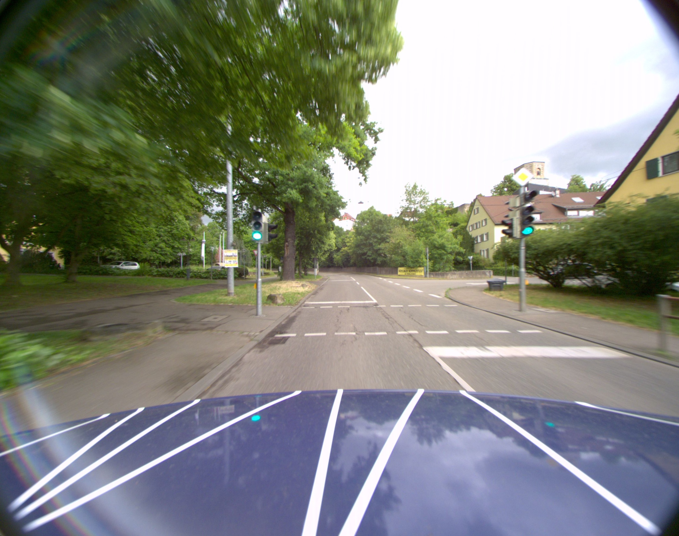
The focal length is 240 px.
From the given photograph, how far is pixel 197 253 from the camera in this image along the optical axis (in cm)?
5443

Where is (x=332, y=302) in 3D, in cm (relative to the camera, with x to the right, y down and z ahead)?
(-43, 156, 1152)

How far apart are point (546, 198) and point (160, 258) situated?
225 ft

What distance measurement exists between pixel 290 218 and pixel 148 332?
13761mm

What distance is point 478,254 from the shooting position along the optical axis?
1617 inches

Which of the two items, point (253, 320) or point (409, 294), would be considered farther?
point (409, 294)

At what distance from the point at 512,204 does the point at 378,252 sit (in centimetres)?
3296

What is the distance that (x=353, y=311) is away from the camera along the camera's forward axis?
964 centimetres

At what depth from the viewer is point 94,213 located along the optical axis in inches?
479

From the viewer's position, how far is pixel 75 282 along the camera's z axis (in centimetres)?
1348

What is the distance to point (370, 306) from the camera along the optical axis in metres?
10.6

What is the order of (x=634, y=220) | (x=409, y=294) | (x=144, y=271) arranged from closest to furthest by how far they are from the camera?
(x=634, y=220) < (x=409, y=294) < (x=144, y=271)

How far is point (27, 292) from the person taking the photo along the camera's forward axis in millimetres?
10016

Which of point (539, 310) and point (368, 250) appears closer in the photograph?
point (539, 310)

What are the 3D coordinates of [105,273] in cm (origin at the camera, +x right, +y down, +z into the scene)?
(-2337, 25, 2364)

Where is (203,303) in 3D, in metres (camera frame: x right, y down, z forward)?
(-5.86, 1.39, 10.21)

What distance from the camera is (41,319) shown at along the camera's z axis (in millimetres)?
7084

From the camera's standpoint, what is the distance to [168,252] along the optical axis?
43.0 metres

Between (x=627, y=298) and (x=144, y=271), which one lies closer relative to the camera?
(x=627, y=298)

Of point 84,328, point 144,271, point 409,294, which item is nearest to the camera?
point 84,328

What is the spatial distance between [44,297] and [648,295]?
77.3 ft

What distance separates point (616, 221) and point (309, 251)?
2451 centimetres

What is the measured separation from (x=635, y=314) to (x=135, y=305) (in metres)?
17.4
